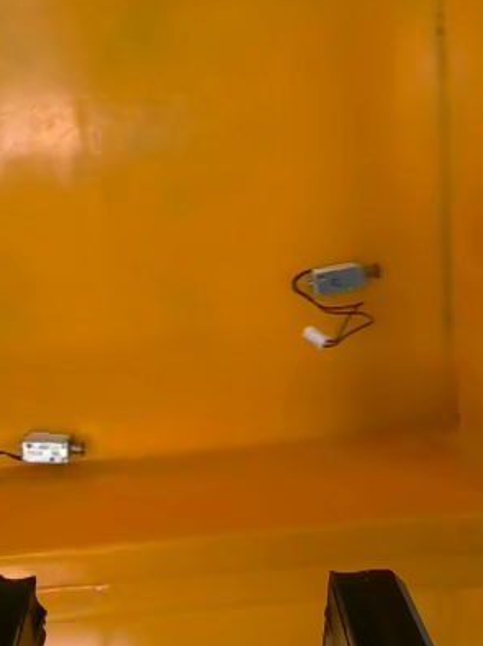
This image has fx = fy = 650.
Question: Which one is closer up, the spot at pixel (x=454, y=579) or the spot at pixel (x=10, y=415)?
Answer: The spot at pixel (x=454, y=579)

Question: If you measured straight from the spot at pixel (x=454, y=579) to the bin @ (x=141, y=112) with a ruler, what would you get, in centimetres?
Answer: 21.8 centimetres

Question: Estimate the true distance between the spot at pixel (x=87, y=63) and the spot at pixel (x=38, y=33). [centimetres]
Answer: 2.3 centimetres

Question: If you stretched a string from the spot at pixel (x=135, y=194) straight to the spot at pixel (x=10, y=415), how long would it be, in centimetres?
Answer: 11.5 centimetres

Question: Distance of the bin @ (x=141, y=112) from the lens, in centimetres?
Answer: 26.4 centimetres

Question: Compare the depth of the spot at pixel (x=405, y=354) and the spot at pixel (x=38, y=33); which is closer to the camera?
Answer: The spot at pixel (x=38, y=33)

